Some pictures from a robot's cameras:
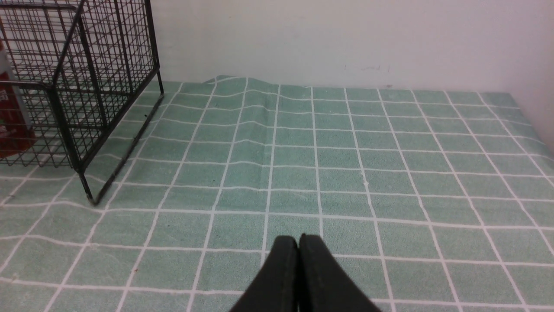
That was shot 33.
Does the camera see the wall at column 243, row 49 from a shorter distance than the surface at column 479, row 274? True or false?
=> false
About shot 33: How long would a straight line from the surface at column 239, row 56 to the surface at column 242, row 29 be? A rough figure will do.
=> 4 centimeters
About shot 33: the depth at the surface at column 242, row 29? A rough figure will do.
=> 55 centimeters
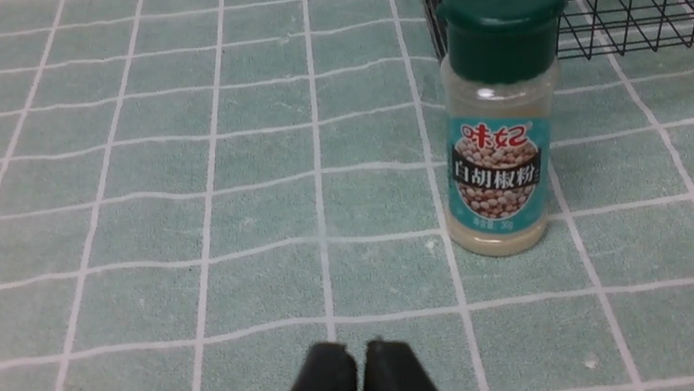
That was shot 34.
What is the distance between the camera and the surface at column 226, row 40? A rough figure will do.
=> 44 centimeters
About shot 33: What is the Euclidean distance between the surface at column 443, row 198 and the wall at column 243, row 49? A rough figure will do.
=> 34 centimeters
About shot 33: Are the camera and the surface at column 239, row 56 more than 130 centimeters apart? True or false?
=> false
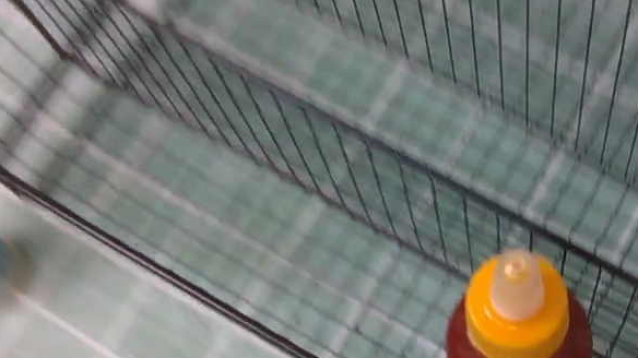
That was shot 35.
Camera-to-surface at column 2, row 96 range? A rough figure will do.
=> 55 centimeters
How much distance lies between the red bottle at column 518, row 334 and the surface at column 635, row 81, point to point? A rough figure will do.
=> 23 centimeters
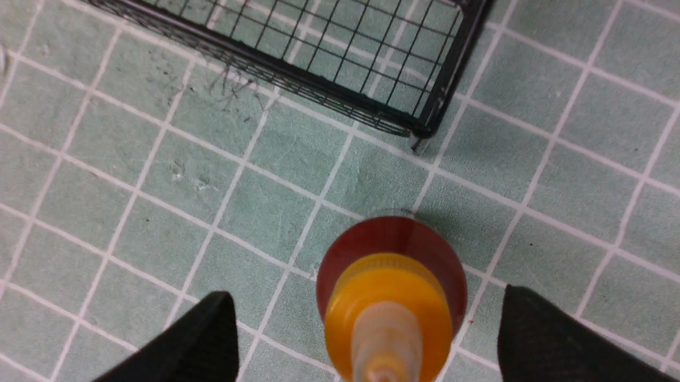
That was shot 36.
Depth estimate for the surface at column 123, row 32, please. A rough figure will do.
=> 27 centimeters
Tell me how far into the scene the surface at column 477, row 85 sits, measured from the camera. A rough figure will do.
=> 26 centimeters
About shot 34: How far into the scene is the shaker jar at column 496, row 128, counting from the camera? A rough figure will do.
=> 27 centimeters
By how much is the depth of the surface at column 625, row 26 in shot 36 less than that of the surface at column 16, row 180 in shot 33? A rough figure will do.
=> 14 centimeters
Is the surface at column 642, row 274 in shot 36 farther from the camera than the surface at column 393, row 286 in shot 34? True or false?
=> false
